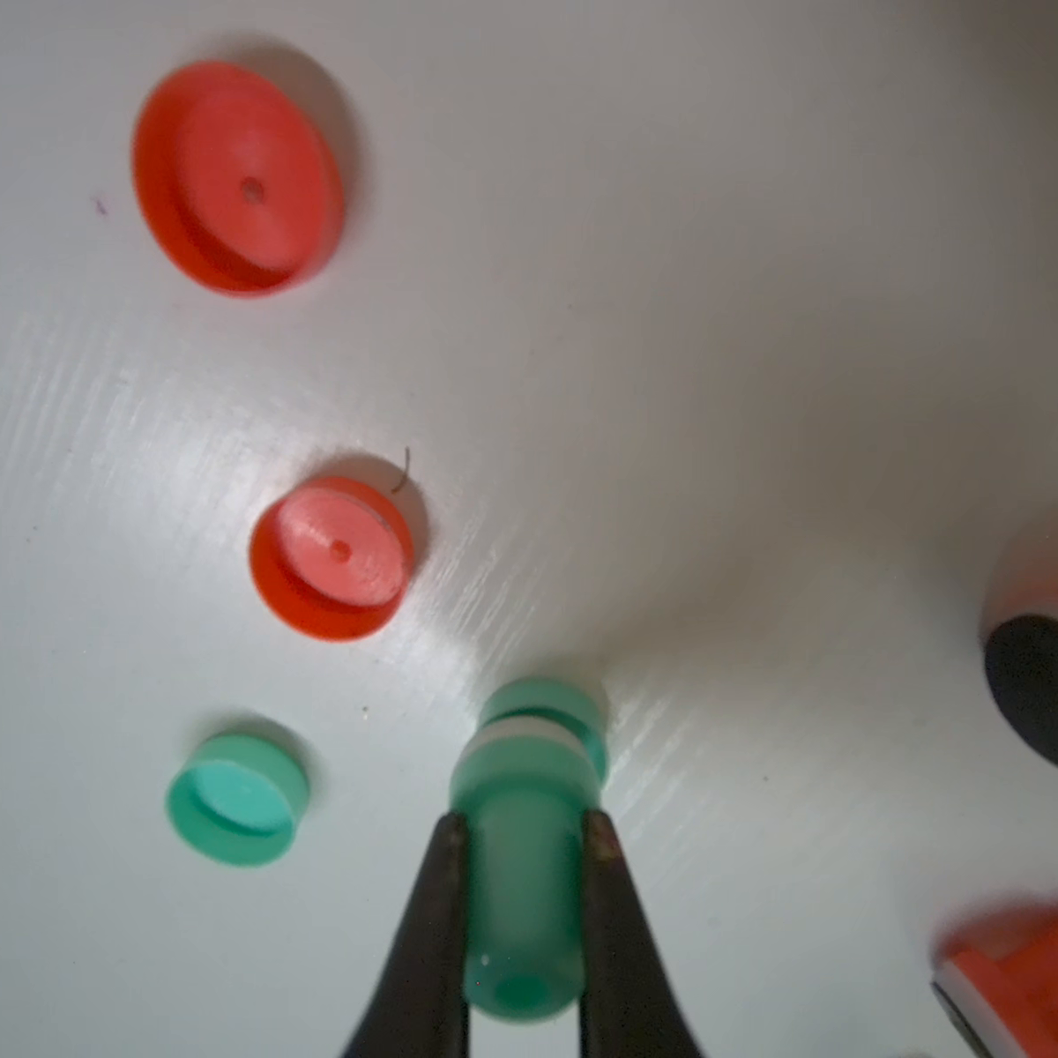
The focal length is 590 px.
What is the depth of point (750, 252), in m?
0.087
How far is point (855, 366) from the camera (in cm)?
9.2
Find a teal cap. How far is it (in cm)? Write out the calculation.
Pixel: (242, 787)
Edges: (186, 764), (293, 836)
Span in the image = sqrt((293 - 186)^2 + (836 - 764)^2) = 129 px
Physical span: about 2.6 cm
Distance = focal length * physical span / span in the image = 590 * 2.6 / 129 = 11.9 cm
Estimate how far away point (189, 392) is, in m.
0.095
